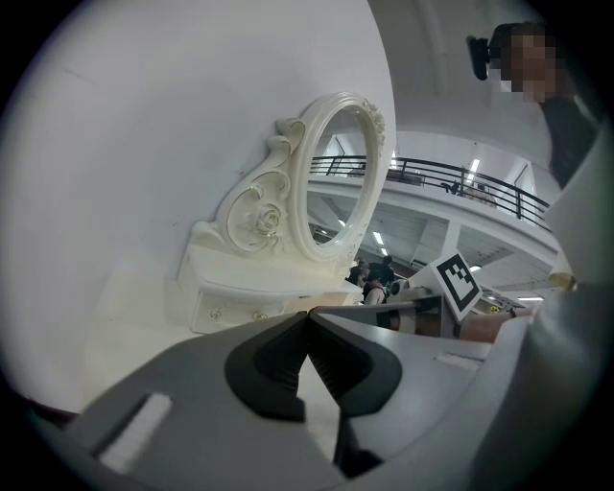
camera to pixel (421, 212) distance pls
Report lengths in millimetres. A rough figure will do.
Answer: 2433 mm.
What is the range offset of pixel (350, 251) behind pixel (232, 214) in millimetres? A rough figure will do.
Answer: 493 mm.
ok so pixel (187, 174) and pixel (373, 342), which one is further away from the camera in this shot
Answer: Pixel (187, 174).
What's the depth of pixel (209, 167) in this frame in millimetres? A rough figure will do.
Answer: 219 mm.
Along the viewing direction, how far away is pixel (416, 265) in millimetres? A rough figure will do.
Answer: 4961 mm.
